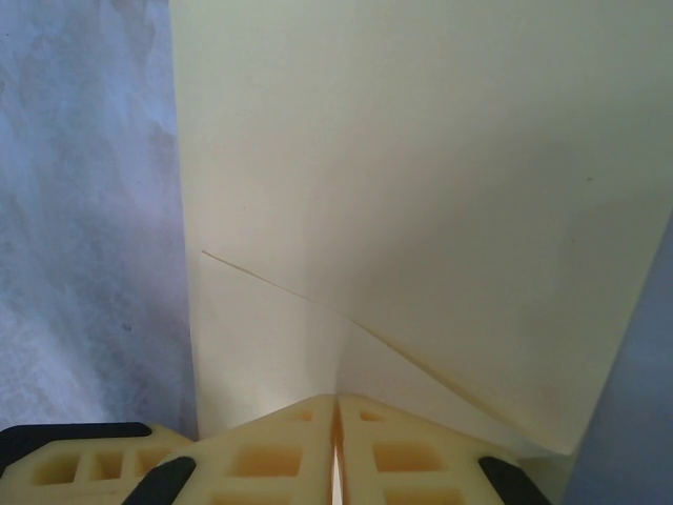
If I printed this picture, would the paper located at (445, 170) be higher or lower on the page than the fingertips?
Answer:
higher
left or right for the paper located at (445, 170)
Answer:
right
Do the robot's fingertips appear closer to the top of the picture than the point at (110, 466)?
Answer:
yes
